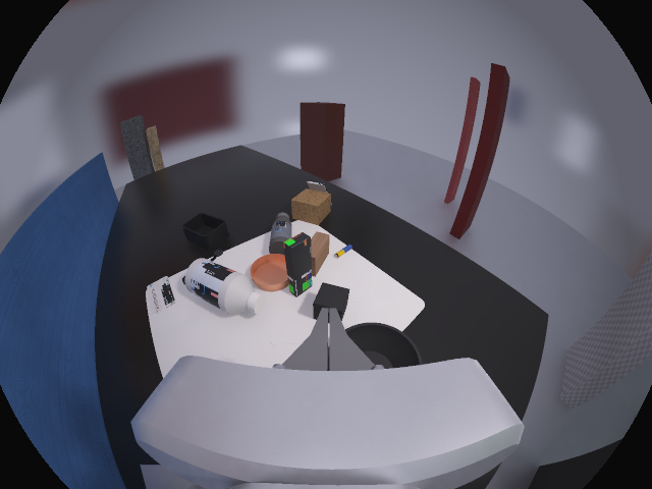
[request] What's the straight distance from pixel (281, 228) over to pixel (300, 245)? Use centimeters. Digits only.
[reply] 15
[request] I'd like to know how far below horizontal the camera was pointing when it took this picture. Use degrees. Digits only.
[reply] 39
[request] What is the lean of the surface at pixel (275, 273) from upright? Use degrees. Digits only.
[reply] 90
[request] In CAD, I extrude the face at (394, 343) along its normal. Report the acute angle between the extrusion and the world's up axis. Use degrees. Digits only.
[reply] 50
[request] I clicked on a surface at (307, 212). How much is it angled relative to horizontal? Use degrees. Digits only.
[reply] 90
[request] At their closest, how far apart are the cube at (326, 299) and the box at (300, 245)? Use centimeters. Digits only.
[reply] 3
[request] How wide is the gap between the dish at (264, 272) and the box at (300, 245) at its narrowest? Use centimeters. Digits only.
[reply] 1
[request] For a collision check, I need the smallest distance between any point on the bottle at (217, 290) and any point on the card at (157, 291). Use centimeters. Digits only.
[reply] 5
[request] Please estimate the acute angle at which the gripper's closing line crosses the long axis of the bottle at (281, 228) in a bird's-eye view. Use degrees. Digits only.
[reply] 83
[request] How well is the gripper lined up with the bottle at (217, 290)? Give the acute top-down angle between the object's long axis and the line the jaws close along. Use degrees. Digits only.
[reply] 20
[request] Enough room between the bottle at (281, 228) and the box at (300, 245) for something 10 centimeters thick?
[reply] No.
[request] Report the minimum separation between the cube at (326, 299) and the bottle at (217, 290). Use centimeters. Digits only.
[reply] 7
